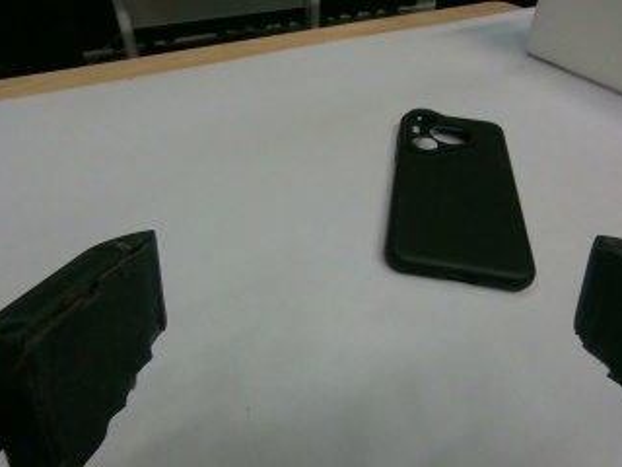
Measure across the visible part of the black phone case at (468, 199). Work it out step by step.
True size ≈ 7.7 cm
Edge pixels: (391, 191), (520, 206)
Size in pixels = √((520 - 391)² + (206 - 191)²) = 130 px
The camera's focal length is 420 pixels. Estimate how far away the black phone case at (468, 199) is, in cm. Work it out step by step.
Distance = focal length × true size / size in pixels = 420 × 7.7 / 130 = 24.9 cm
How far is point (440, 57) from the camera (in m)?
0.437
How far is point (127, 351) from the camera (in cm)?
7.5
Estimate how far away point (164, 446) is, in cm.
15.4
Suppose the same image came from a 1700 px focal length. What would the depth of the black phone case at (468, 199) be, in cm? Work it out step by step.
Distance = focal length × true size / size in pixels = 1700 × 7.7 / 130 = 100.7 cm
